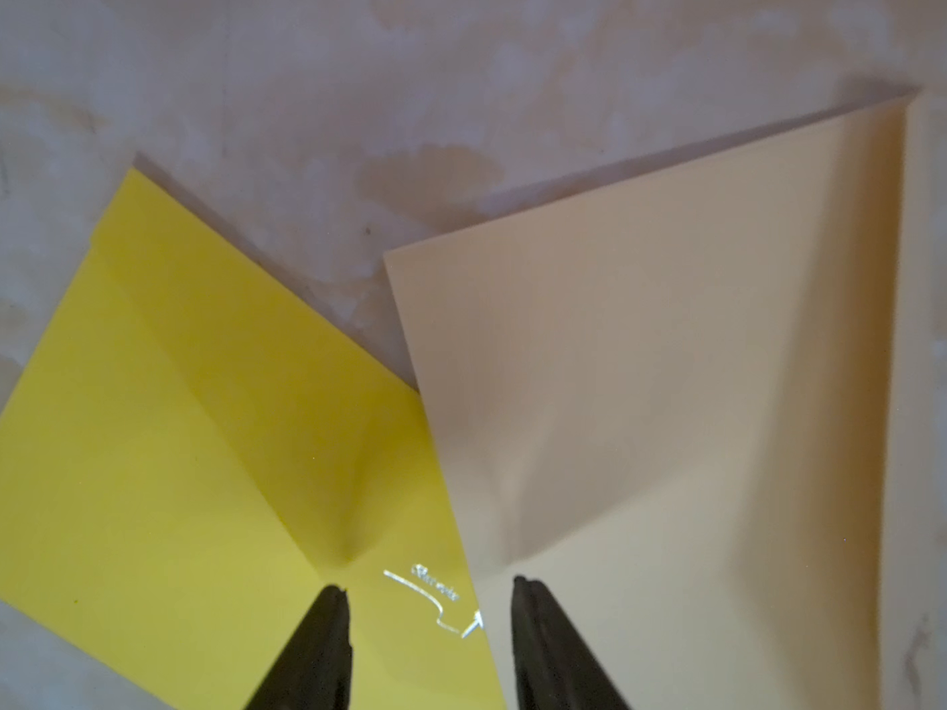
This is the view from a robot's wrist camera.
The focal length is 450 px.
Q1. If the gripper moved a little to the right in this view, would it get closer to the yellow envelope at pixel x=166, y=467?
(A) no
(B) yes
A1. A

Q2. A crop window starts centred on the image; to move it farther from the yellow envelope at pixel x=166, y=467, should it slide left or right?
(A) right
(B) left
A2. A

Q3. To look directly at the tan envelope at pixel x=672, y=397, should a person facing the camera head-on turn left or right?
(A) right
(B) left
A3. B

